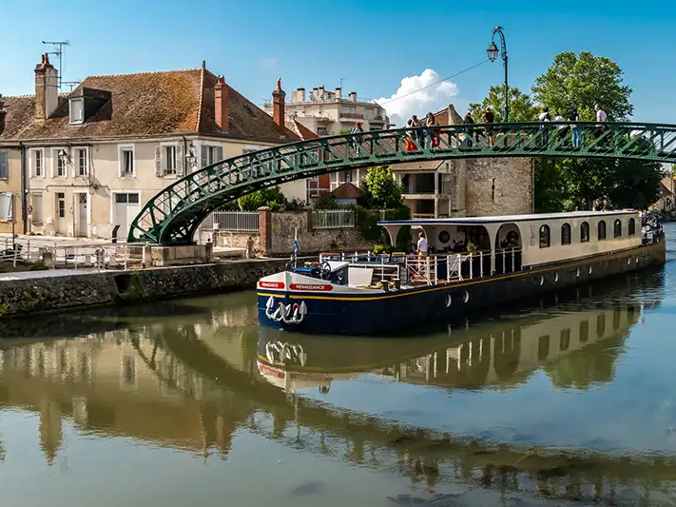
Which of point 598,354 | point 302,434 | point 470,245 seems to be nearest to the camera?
point 302,434

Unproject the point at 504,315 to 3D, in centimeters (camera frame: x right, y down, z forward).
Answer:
(508, 189, 2554)

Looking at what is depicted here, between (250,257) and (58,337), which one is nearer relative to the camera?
(58,337)

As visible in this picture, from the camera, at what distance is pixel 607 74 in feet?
199

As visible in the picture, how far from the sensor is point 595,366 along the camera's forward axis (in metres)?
19.0

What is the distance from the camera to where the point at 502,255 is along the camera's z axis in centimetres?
2726

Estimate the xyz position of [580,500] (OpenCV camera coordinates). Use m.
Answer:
(3.17, 3.23, 10.94)

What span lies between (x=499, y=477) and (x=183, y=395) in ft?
24.3

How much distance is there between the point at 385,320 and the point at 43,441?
9.89 m

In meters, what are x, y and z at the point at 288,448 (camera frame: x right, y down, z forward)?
(-0.78, 3.09, 13.32)

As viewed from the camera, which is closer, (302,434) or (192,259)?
(302,434)

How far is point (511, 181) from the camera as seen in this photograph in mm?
47864

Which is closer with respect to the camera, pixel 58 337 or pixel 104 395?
pixel 104 395

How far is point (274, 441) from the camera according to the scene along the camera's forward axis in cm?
1370

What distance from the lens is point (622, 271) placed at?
37.1m

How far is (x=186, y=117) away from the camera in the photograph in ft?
118

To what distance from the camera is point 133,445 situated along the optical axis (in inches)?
529

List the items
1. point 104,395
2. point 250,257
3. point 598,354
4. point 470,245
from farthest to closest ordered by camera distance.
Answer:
1. point 250,257
2. point 470,245
3. point 598,354
4. point 104,395

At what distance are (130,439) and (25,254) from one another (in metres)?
15.8

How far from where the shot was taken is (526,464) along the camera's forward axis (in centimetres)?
1227

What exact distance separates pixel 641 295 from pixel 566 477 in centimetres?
2028

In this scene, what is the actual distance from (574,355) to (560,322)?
440 centimetres

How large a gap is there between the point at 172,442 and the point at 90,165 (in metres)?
26.8
